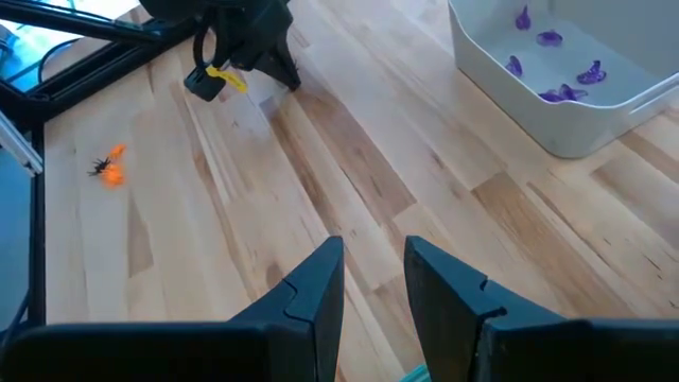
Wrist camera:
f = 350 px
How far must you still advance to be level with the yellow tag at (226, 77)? 29.4 centimeters
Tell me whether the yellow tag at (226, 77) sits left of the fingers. Yes
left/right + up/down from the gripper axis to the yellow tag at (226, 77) Left: 14.1 centimeters / up: 4.0 centimeters
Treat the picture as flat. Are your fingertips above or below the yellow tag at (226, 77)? Below
